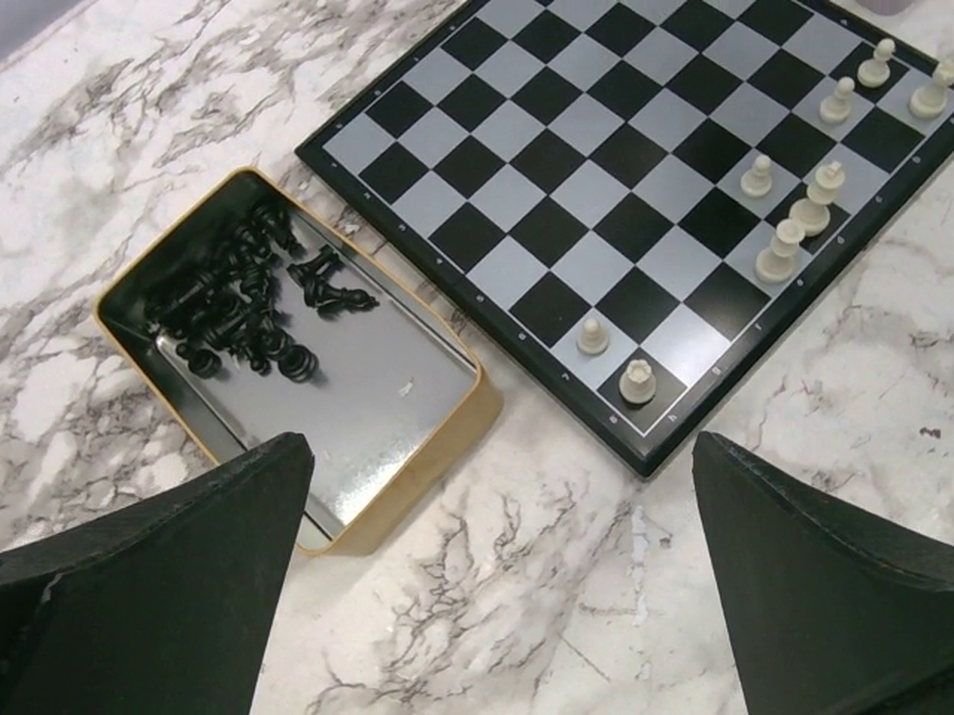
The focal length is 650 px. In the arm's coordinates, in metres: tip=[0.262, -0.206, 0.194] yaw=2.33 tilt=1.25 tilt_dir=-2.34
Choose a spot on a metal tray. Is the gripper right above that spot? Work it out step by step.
Metal tray: pixel (400, 402)
Going straight down, the gripper lands at: (559, 536)
Gap right in the picture ≈ -0.083 m
Gap up in the picture ≈ 0.071 m
Picture right, in the arm's axes = (cos(yaw), sin(yaw)) = (cos(2.33), sin(2.33)) = (-0.688, 0.725)
Picture up, in the arm's axes = (-sin(yaw), cos(yaw)) = (-0.725, -0.688)
Move = gap right · picture right + gap up · picture up = -0.083 · (-0.688, 0.725) + 0.071 · (-0.725, -0.688) = (0.006, -0.109) m
New position = tip + move = (0.262, -0.206) + (0.006, -0.109) = (0.268, -0.315) m
Length of the move = √(0.006² + (-0.109)²) = 0.109 m
Lined up (within 0.02 m)? 0.109 ≥ 0.02, so no
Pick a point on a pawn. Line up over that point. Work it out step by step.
Pawn: pixel (874, 70)
Going straight down, the gripper lands at: (559, 536)
Gap right in the picture ≈ 0.180 m
Gap up in the picture ≈ 0.239 m
Picture right, in the arm's axes = (cos(yaw), sin(yaw)) = (cos(2.33), sin(2.33)) = (-0.688, 0.725)
Picture up, in the arm's axes = (-sin(yaw), cos(yaw)) = (-0.725, -0.688)
Move = gap right · picture right + gap up · picture up = 0.180 · (-0.688, 0.725) + 0.239 · (-0.725, -0.688) = (-0.297, -0.034) m
New position = tip + move = (0.262, -0.206) + (-0.297, -0.034) = (-0.035, -0.240) m
Length of the move = √((-0.297)² + (-0.034)²) = 0.299 m
Lined up before the move (within 0.02 m)? 0.299 ≥ 0.02, so no
